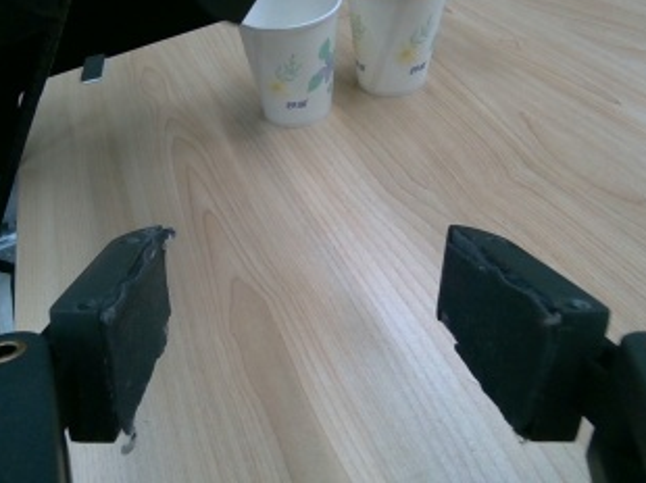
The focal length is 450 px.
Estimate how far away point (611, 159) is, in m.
0.27
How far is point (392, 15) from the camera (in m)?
0.29
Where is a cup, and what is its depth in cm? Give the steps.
Position in the image: (292, 100)
Edges: (244, 49), (334, 57)
Apparent size = √((334 - 244)² + (57 - 49)²) = 90 px
True size ≈ 6.0 cm
Depth = focal length · true size / apparent size = 450 · 6.0 / 90 = 30.0 cm
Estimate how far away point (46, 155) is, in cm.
35.9
